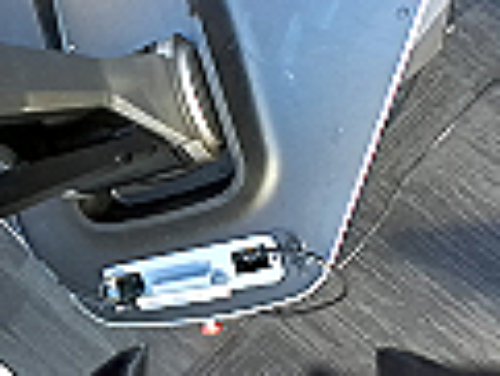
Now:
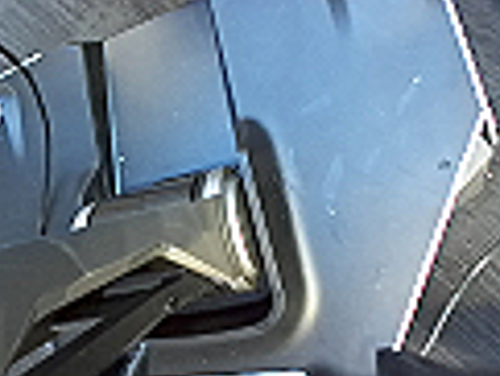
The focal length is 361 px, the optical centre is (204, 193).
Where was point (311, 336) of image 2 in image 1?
[273, 201]
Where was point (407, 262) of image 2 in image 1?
[363, 119]
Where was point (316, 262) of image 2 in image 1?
[275, 129]
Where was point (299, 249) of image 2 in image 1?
[259, 118]
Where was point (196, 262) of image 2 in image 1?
[145, 117]
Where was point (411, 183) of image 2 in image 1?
[368, 36]
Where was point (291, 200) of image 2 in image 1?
[249, 68]
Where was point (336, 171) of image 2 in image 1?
[294, 31]
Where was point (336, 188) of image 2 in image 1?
[294, 49]
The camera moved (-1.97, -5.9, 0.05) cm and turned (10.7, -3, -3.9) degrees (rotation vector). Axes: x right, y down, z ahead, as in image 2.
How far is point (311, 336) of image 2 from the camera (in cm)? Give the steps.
In image 1: (273, 201)
Lens distortion: small
Without the rotation = (273, 201) rotated by (-10.7, 3, 3.9) degrees = (292, 276)
Disparity in y = 276 − 336 = -60 px
Pixels from centre = 276 − 193 = 83 px
Depth = (focal length × move down − pixels from centre × move ahead) / disparity = (361 × (-5.9) − 83 × 0.05) / (-60) = (-2129.9 − 4.15) / (-60) = -2134.05 / (-60) = 35.6 cm
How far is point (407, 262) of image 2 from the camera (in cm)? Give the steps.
In image 1: (363, 119)
Lens distortion: small
Without the rotation = (363, 119) rotated by (-10.7, 3, 3.9) degrees = (385, 198)
Disparity in y = 198 − 262 = -64 px
Pixels from centre = 198 − 193 = 5 px
Depth = (focal length × move down − pixels from centre × move ahead) / disparity = (361 × (-5.9) − 5 × 0.05) / (-64) = (-2129.9 − 0.25) / (-64) = -2130.15 / (-64) = 33.3 cm
